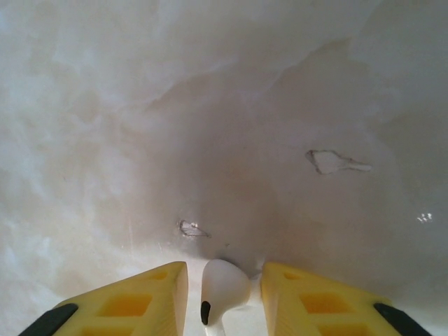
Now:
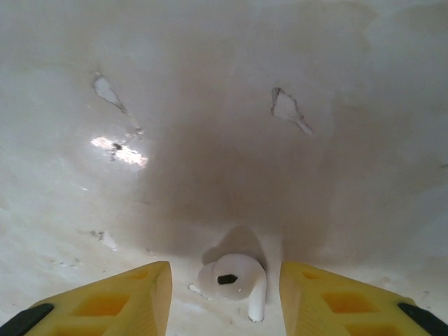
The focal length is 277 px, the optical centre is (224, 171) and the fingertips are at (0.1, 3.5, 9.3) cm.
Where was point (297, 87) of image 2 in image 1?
[326, 140]
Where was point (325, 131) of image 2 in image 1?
[385, 157]
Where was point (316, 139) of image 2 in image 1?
[380, 169]
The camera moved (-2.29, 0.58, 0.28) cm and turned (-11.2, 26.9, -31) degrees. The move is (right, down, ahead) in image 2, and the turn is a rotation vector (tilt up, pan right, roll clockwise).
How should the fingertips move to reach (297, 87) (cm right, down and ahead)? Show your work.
In image 1: (326, 140)
Lens distortion: small
Without the rotation = (326, 140) rotated by (11.2, -26.9, 31) degrees = (214, 111)
Disparity in x = 214 - 297 = -83 px
Pixels from centre = 214 - 224 = -10 px
Depth = (focal length × move right - pixels from centre × move ahead) / disparity = (277 × (-2.29) - (-10) × 0.28) / (-83) = (-634.33 - (-2.8)) / (-83) = -631.53 / (-83) = 7.6 cm
Right of the camera = (x - centre x) × depth / focal length = (297 - 224) × 7.6 / 277 = 2.0 cm
Down from the camera = (y - centre y) × depth / focal length = (87 - 171) × 7.6 / 277 = -2.3 cm
From the fingertips = (right, down, depth) - fingertips = (2.0, -2.3, 7.6) - (0.1, 3.5, 9.3) = (1.9, -5.8, -1.7) cm
Would the fingertips close on that exact spot? no
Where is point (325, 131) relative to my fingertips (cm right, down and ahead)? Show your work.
In image 1: (385, 157)
Lens distortion: small
Without the rotation = (385, 157) rotated by (11.2, -26.9, 31) degrees = (245, 152)
Disparity in x = 245 - 325 = -80 px
Pixels from centre = 245 - 224 = 21 px
Depth = (focal length × move right - pixels from centre × move ahead) / disparity = (277 × (-2.29) - 21 × 0.28) / (-80) = (-634.33 - 5.88) / (-80) = -640.21 / (-80) = 8.0 cm
Right of the camera = (x - centre x) × depth / focal length = (325 - 224) × 8.0 / 277 = 2.9 cm
Down from the camera = (y - centre y) × depth / focal length = (131 - 171) × 8.0 / 277 = -1.2 cm
From the fingertips = (right, down, depth) - fingertips = (2.9, -1.2, 8.0) - (0.1, 3.5, 9.3) = (2.8, -4.7, -1.3) cm
Would the fingertips close on that exact spot? no
